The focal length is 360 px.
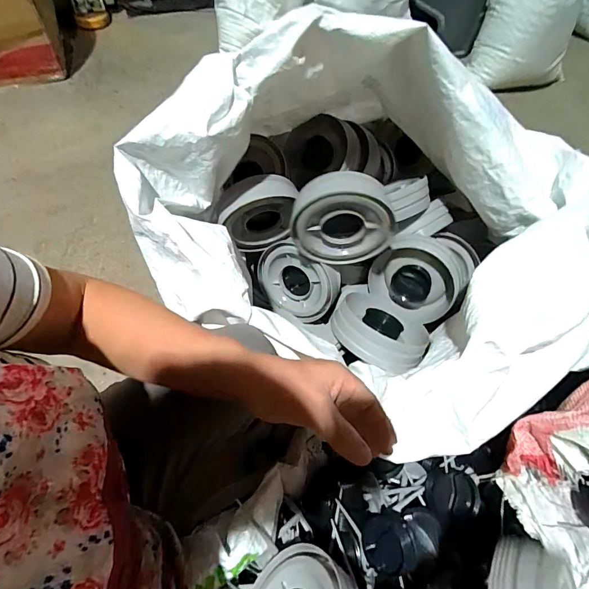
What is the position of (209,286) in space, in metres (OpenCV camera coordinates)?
(-0.098, -0.010, 0.419)

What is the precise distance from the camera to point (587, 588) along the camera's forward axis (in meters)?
0.43

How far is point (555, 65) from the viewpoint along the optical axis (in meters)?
1.45

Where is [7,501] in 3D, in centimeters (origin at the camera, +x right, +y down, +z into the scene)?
(-16.8, 12.0, 21.8)

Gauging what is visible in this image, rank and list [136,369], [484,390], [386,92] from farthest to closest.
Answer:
1. [386,92]
2. [484,390]
3. [136,369]

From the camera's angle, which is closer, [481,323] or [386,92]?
[481,323]

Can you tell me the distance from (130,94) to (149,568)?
1.56 m

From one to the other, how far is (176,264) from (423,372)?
1.090 feet

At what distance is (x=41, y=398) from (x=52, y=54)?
162.8 cm

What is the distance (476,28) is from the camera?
1486 millimetres

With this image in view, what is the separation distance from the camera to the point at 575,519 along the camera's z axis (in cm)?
45.5

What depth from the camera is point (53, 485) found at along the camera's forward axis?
244 millimetres

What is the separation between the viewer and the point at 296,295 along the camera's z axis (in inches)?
28.61

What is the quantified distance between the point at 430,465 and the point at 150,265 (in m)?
0.51

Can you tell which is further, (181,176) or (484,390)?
(181,176)

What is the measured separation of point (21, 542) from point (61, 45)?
5.897 feet

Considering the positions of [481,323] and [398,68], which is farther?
[398,68]

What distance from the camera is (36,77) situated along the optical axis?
1330mm

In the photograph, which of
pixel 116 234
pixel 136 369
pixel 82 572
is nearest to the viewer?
pixel 82 572

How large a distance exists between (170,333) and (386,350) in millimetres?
350

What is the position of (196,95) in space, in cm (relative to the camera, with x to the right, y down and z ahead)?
(-12.0, -24.3, 43.4)

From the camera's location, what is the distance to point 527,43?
1.33 m

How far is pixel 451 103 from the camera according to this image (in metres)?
0.48
